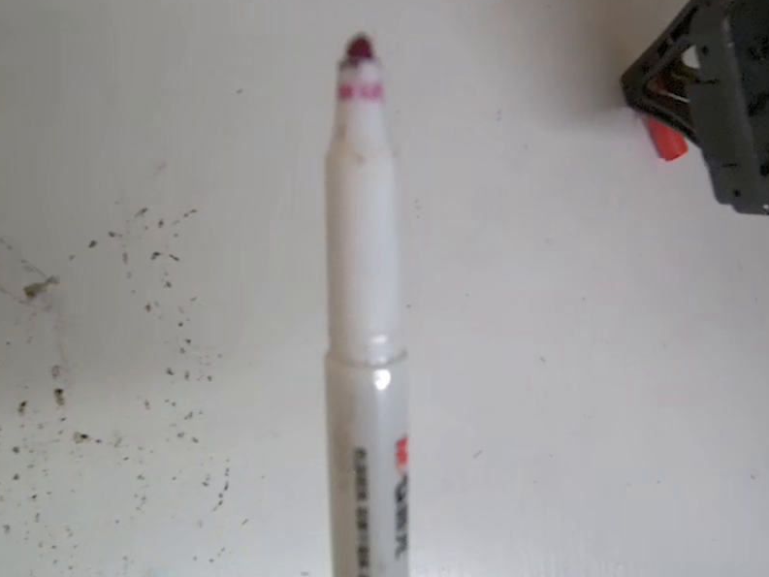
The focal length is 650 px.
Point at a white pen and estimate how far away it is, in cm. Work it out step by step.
Location: (368, 442)
Edges: (330, 493), (407, 491)
Span in the image = sqrt((407 - 330)^2 + (493 - 491)^2) = 77 px
Physical span: about 1.0 cm
Distance = focal length * physical span / span in the image = 650 * 1.0 / 77 = 8.4 cm
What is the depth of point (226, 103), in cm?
22.4
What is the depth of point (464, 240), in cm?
26.3
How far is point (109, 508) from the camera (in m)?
0.21
